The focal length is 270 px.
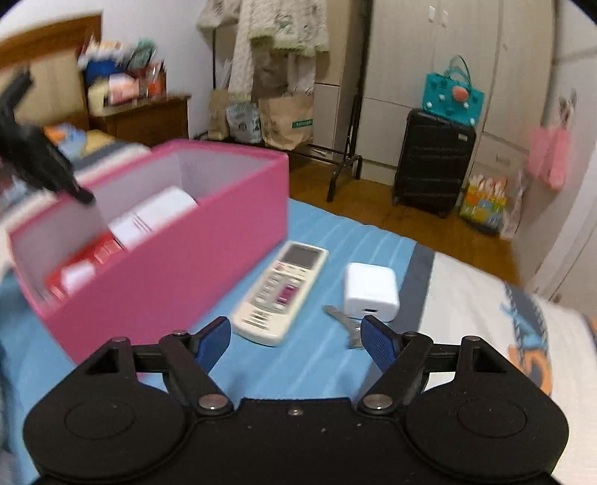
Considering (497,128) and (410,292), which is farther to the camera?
(497,128)

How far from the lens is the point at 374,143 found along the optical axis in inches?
57.84

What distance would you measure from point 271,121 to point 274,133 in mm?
67

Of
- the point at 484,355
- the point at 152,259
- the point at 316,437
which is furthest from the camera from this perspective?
the point at 152,259

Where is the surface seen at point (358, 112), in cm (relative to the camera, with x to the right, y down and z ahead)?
(37.6, -87.0, 144.3)

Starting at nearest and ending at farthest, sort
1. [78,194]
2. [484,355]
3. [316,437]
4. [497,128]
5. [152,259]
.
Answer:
[316,437] < [484,355] < [152,259] < [78,194] < [497,128]

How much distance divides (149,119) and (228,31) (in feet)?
2.989

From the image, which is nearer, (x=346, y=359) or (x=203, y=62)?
(x=346, y=359)

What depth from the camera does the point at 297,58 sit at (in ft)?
4.159

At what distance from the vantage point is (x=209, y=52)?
135.1 centimetres

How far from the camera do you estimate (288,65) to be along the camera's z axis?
1310mm

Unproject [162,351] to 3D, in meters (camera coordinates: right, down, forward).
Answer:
(-0.043, 0.030, 0.081)

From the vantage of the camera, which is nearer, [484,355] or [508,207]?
[484,355]

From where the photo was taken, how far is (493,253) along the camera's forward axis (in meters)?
1.158

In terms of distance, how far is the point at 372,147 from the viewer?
58.70 inches

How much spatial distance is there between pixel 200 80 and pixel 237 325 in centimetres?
177.7

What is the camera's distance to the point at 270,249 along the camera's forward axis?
32.3 cm

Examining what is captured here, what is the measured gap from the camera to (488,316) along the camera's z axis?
259mm

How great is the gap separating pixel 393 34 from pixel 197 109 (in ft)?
4.142

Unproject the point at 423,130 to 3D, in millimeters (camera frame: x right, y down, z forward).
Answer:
(617, -621, 1127)

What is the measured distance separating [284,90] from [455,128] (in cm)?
102.6

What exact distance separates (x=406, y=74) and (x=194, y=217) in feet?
4.912

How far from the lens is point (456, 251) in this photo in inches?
45.04
